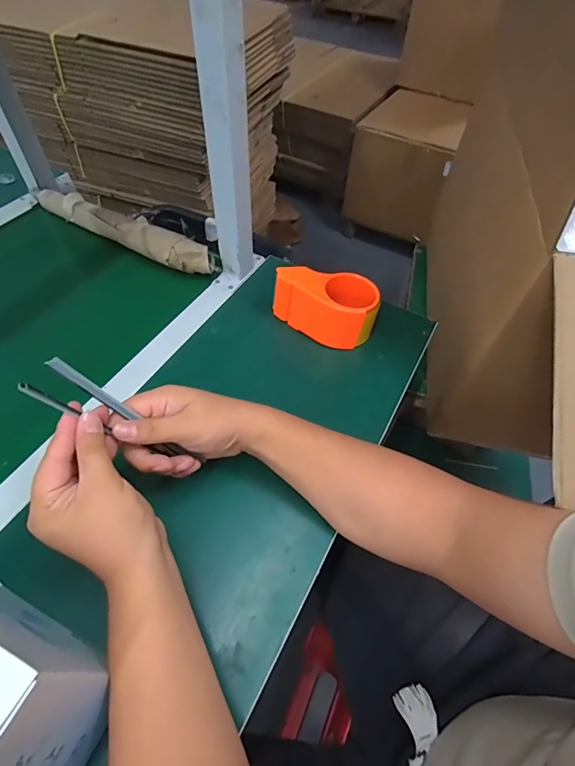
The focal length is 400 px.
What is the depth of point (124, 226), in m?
0.65
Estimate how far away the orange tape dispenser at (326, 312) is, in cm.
55.9
